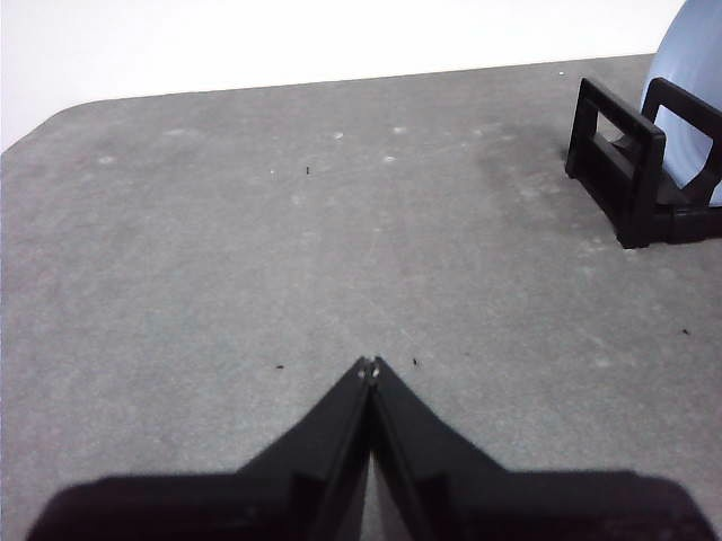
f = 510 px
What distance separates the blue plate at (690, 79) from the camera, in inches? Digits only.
15.2

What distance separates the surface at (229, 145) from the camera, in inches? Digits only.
20.6

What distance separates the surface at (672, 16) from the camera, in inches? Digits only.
26.2

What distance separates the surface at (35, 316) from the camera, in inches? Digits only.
12.6

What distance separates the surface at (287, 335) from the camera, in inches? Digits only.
11.5

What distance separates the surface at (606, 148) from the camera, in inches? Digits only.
14.7

